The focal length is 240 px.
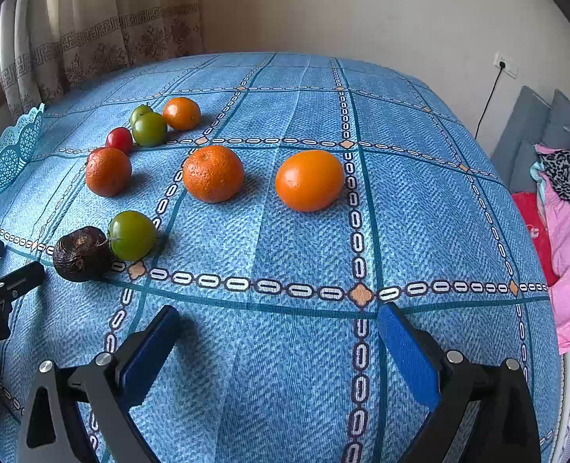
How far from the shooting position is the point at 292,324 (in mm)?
107

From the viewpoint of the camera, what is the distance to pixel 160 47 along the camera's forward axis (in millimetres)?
594

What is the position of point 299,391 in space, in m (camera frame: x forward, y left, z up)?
(0.087, -0.007, -0.068)

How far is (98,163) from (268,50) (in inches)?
43.07

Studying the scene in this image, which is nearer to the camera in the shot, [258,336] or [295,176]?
[258,336]

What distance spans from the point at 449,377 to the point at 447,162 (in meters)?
0.205

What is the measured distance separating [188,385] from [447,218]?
18.3 centimetres

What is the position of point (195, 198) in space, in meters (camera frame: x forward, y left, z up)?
(0.154, 0.060, 0.022)

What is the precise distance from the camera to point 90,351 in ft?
0.288

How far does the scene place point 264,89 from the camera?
0.268m

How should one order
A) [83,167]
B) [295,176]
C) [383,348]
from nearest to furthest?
[383,348] < [295,176] < [83,167]

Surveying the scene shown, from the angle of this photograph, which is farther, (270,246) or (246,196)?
(246,196)

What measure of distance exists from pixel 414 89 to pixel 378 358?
0.397 metres

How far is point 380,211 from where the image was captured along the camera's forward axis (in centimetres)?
14.6

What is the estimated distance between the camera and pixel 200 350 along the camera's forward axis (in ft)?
0.319

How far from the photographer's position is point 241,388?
0.087 metres

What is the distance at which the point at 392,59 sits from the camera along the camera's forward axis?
2.693ft

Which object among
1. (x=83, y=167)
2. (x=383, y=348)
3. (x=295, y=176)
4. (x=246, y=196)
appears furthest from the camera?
(x=83, y=167)

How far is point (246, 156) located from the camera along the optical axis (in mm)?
183

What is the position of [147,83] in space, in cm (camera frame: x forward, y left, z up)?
(30.7, 23.2, 25.6)

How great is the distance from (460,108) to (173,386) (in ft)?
4.770

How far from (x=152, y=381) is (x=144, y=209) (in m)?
0.116

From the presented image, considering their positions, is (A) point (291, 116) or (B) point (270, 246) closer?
(B) point (270, 246)
